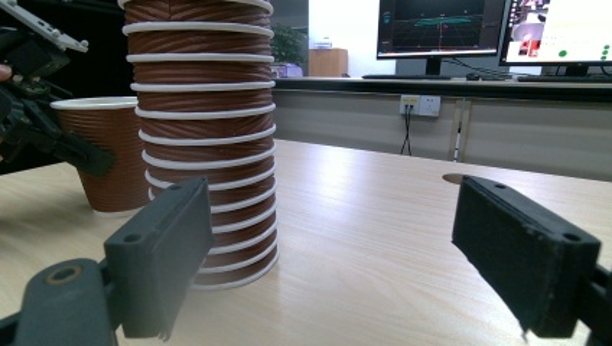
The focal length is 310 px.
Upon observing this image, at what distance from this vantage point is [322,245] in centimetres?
25.6

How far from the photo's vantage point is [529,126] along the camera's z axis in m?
1.21

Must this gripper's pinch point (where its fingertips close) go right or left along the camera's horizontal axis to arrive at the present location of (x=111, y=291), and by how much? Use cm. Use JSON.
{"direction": "left", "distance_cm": 4.9}

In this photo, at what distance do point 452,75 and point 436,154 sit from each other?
470 mm

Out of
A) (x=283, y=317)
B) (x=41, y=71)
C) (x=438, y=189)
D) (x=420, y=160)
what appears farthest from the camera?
(x=420, y=160)

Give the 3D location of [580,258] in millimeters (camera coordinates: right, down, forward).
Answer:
(54, 17, 61)

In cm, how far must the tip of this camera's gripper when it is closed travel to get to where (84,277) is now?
7.5

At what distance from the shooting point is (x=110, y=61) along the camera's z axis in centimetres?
123.8

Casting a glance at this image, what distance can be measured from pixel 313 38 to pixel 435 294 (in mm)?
4855

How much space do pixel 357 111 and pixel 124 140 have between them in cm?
136.3

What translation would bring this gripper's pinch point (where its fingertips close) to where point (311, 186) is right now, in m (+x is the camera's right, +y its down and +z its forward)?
(-0.002, 0.011, 0.275)

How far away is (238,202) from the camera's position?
0.19m

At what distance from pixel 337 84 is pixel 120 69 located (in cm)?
94.1

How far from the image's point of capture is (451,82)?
1267 mm

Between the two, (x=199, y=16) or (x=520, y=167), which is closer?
(x=199, y=16)

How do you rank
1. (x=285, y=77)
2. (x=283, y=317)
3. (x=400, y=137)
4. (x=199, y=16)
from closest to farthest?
(x=199, y=16), (x=283, y=317), (x=400, y=137), (x=285, y=77)

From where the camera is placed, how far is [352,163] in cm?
48.0

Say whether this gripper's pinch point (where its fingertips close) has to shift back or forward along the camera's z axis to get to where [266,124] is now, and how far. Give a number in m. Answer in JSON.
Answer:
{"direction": "forward", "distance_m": 0.085}

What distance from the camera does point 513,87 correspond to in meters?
1.16

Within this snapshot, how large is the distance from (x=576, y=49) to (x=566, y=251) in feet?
5.64

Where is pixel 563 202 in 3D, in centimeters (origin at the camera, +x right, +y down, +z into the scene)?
(28.8, 3.4, 34.7)

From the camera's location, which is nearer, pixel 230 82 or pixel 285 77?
pixel 230 82

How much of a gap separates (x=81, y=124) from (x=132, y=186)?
7.0 centimetres

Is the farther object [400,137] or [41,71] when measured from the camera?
[400,137]

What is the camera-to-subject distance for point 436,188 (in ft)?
1.24

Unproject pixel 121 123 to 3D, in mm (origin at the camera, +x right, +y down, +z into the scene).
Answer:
(-165, -44, 281)

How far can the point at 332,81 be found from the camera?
5.003 feet
